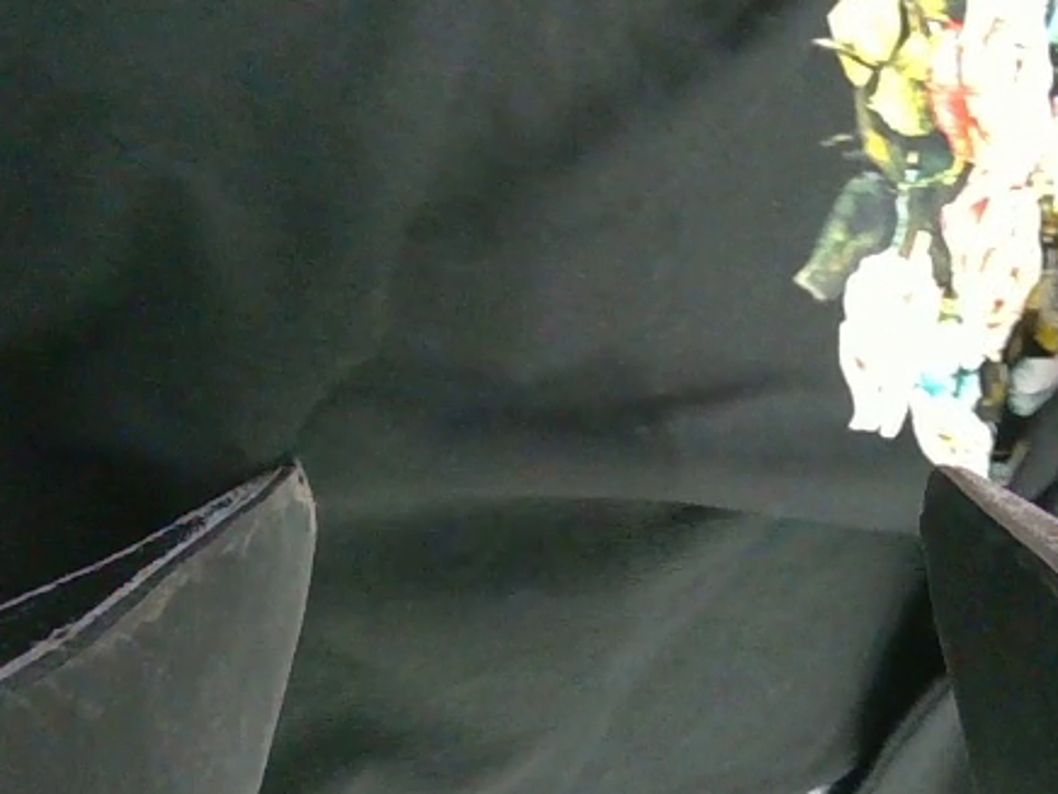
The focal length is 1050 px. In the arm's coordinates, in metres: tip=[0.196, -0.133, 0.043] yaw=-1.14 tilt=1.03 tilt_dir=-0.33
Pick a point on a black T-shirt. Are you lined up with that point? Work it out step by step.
Black T-shirt: at (202, 132)
Where the gripper would land, going straight down: (463, 455)
Gap right in the picture ≈ -0.040 m
Gap up in the picture ≈ 0.051 m
Picture right, in the arm's axes = (cos(yaw), sin(yaw)) = (cos(-1.14), sin(-1.14)) = (0.418, -0.909)
Picture up, in the arm's axes = (-sin(yaw), cos(yaw)) = (0.909, 0.418)
Move = gap right * picture right + gap up * picture up = -0.040 * (0.418, -0.909) + 0.051 * (0.909, 0.418) = (0.030, 0.058) m
Target = tip + move = (0.196, -0.133) + (0.030, 0.058) = (0.226, -0.075) m
Length of the move = sqrt(0.030^2 + 0.058^2) = 0.065 m
Lined up (within 0.02 m)? 0.065 >= 0.02, so no
